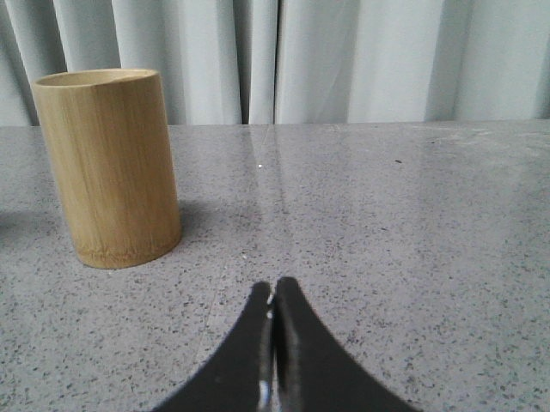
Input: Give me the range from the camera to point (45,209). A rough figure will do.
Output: Roughly 40cm
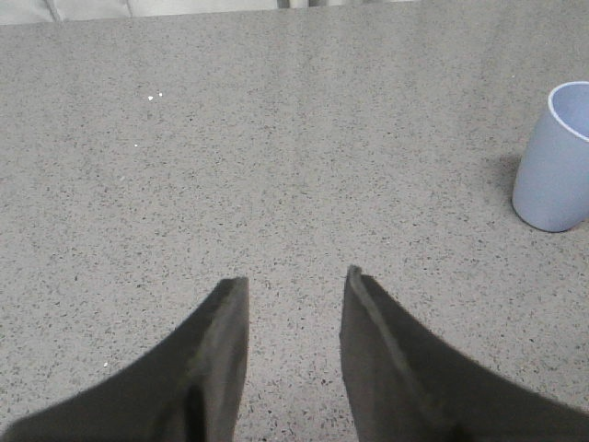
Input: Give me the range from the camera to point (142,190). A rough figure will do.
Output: Roughly 40cm
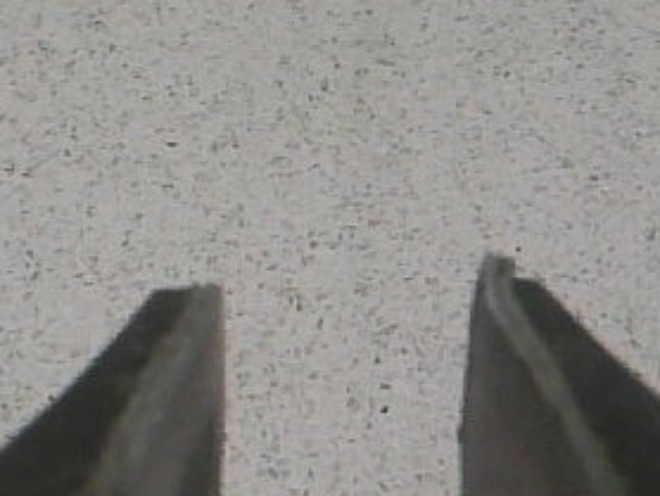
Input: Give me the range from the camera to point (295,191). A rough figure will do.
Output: Roughly 37cm
